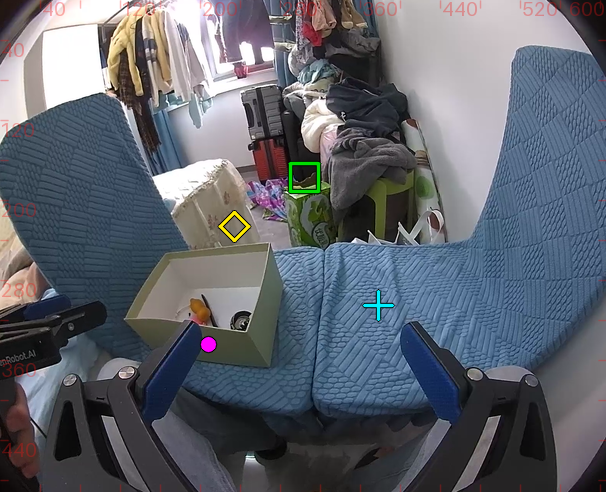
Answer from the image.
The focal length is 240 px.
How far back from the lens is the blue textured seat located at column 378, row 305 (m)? 0.406
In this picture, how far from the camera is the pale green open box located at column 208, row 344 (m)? 0.307
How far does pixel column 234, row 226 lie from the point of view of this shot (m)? 0.974
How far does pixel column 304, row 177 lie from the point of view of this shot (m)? 1.681
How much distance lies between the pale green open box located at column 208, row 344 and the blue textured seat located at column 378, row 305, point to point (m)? 0.295
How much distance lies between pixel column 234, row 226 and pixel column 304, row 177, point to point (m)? 0.875
